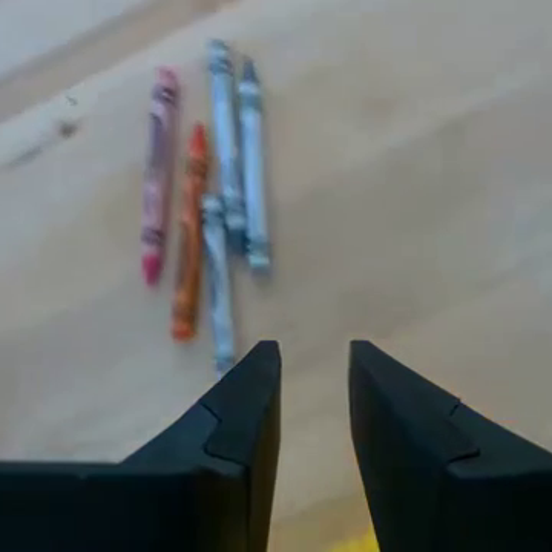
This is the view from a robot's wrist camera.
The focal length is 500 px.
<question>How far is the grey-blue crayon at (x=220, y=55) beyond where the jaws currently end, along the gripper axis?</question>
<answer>About 133 millimeters along the axis.</answer>
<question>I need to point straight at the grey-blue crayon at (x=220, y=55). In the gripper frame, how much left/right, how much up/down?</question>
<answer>Move 33 millimeters to the left and 73 millimeters up.</answer>
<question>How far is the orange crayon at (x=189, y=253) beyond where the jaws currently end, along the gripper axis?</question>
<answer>About 102 millimeters along the axis.</answer>
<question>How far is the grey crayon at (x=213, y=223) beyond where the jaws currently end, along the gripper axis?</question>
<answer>About 106 millimeters along the axis.</answer>
